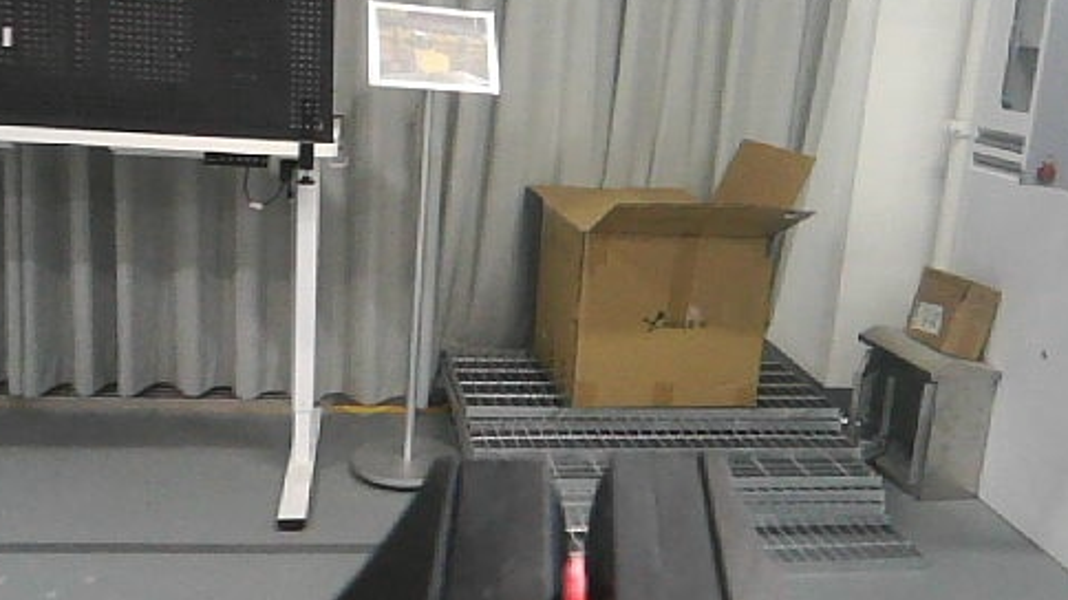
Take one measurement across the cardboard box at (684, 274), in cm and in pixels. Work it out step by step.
True span ≈ 62.0 cm
Edges: (538, 276), (772, 273)
Span in pixels = √((772 - 538)² + (276 - 273)²) = 234 px
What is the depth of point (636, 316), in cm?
258.7
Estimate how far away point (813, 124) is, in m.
3.149
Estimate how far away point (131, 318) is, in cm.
285.4
